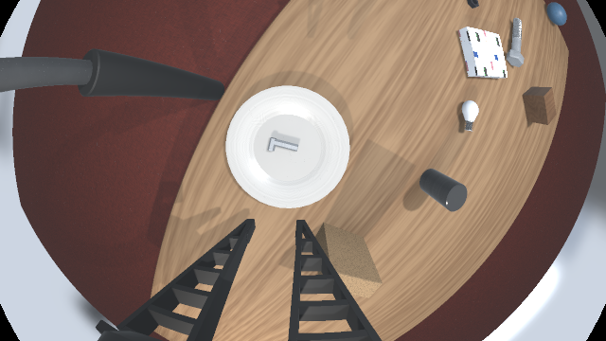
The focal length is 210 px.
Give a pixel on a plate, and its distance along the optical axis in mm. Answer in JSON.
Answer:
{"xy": [282, 165], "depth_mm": 249}

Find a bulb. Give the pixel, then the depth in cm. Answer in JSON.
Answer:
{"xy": [470, 113], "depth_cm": 20.8}

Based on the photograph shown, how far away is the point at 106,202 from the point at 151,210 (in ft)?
1.627

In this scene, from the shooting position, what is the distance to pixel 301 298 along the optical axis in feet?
1.052

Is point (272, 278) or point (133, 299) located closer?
point (272, 278)

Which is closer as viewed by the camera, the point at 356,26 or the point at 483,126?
the point at 356,26

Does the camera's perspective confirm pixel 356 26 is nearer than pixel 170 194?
Yes

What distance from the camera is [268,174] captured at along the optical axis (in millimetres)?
253

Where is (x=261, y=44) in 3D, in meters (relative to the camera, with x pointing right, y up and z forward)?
(-0.050, 0.151, 0.213)

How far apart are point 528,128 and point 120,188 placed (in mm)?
1754

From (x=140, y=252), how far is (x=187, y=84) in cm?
129.5

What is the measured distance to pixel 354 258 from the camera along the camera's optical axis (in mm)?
219

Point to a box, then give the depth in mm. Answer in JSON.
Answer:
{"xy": [349, 260], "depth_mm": 212}

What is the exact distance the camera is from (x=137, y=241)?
103.5 centimetres

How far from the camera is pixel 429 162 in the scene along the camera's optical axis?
250 mm

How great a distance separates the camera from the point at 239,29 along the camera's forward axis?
2.351 ft

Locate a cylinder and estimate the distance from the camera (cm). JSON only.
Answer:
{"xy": [443, 189], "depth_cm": 20.1}

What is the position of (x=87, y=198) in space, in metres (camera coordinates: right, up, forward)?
(-1.689, -0.219, 0.965)

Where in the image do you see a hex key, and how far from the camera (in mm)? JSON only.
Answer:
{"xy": [281, 144], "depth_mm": 235}

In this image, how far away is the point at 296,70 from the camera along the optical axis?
0.222 meters

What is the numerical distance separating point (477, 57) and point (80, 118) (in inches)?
76.03

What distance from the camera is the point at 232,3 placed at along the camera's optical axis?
0.675 meters
